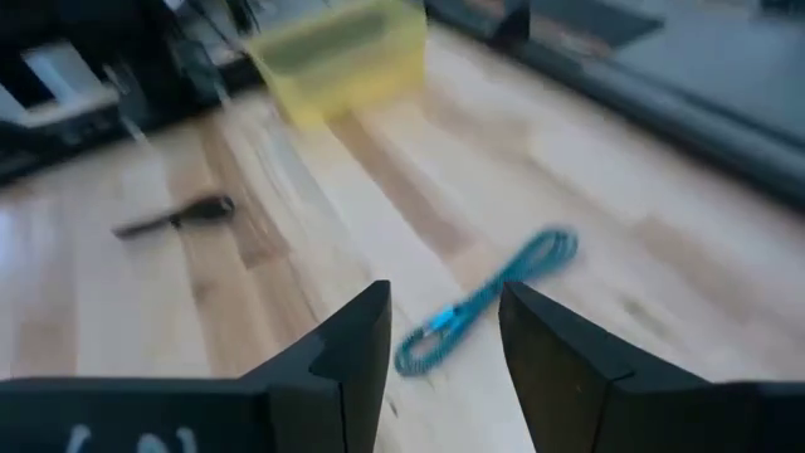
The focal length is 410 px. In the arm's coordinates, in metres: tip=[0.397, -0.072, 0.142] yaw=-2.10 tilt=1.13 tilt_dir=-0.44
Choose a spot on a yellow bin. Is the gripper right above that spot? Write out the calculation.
Yellow bin: at (340, 58)
Spot straight below the gripper: below the image
Error right in the image ≈ -0.099 m
Error up in the image ≈ 0.364 m
Image right, in the arm's axes = (cos(yaw), sin(yaw)) = (cos(-2.10), sin(-2.10)) = (-0.505, -0.863)
Image up, in the arm's axes = (-sin(yaw), cos(yaw)) = (0.863, -0.505)
Move = error right × image right + error up × image up = -0.099 × (-0.505, -0.863) + 0.364 × (0.863, -0.505) = (0.364, -0.098) m
New position = tip + move = (0.397, -0.072) + (0.364, -0.098) = (0.761, -0.170) m
Length of the move = √(0.364² + (-0.098)²) = 0.377 m
Lined up (within 0.02 m)? 0.377 ≥ 0.02, so no
